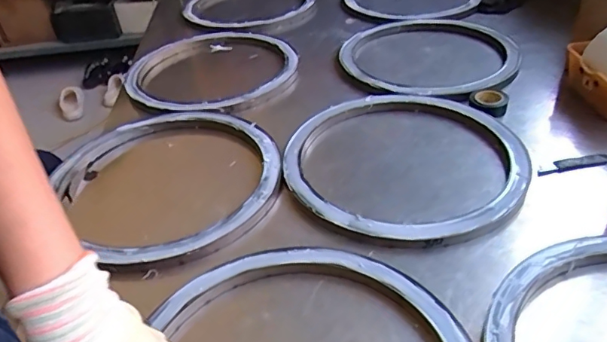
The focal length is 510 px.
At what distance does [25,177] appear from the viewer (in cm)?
31.1

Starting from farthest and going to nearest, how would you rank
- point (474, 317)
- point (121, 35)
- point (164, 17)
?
point (121, 35) > point (164, 17) > point (474, 317)

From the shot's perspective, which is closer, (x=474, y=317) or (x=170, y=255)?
(x=474, y=317)

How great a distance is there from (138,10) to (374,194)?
2168 mm

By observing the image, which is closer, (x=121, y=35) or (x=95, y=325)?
(x=95, y=325)

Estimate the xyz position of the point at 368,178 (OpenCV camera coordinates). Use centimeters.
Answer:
(9.3, 1.1, 72.3)

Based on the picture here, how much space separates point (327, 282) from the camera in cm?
56.2

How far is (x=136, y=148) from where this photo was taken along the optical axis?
825 mm

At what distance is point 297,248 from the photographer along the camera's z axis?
59.1cm

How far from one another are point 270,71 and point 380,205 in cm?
49.1

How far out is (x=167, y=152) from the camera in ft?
2.668

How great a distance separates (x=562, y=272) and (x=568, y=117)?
0.397 meters

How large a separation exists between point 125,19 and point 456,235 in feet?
7.774

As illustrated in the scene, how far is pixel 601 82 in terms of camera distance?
2.466 feet

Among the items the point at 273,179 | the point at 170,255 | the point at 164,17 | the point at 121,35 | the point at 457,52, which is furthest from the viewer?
the point at 121,35

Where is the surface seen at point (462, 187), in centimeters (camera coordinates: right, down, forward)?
(21.1, 2.3, 67.3)

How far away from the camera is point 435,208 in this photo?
636mm

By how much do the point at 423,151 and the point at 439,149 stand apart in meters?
0.024

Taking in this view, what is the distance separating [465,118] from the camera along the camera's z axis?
0.795 metres

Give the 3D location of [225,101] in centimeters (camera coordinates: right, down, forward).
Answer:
(-13.5, -12.1, 87.5)

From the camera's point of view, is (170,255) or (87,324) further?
(170,255)

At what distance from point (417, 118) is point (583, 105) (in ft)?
0.884

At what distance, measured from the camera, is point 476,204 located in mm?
630
